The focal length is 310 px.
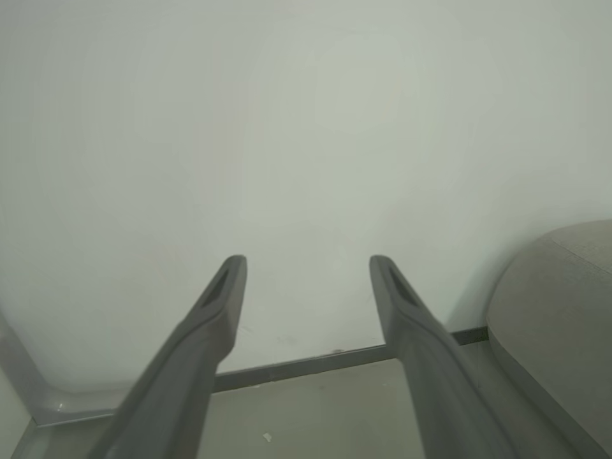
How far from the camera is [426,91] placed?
17.01 inches

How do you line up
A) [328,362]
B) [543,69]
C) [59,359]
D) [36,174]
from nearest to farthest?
[36,174] < [543,69] < [59,359] < [328,362]

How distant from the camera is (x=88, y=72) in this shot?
34.7 cm

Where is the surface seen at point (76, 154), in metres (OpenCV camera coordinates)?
(-0.284, -0.093, 0.383)

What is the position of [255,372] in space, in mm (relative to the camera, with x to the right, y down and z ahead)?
(-100, 284, 625)

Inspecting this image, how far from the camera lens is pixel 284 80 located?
1.287 feet

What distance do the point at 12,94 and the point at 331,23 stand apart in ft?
1.245

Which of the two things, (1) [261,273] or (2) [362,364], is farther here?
(2) [362,364]

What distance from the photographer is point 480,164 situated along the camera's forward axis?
0.505 metres

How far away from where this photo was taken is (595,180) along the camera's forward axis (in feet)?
1.862

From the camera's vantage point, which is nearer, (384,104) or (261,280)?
(384,104)

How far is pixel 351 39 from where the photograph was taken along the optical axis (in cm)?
38.4

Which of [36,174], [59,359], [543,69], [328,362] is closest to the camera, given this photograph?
[36,174]

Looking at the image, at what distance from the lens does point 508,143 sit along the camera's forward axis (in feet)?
1.625

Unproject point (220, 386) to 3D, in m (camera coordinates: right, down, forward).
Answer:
(-0.167, 0.307, 0.618)

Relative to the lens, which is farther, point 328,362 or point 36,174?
point 328,362

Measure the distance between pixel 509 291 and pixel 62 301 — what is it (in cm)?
75.4

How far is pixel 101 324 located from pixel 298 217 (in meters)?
0.358

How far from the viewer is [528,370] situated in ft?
1.768

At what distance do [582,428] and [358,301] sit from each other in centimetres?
39.1

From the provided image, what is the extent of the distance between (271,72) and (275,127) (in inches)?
2.70

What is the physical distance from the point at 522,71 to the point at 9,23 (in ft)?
2.144

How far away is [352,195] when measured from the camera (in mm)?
489
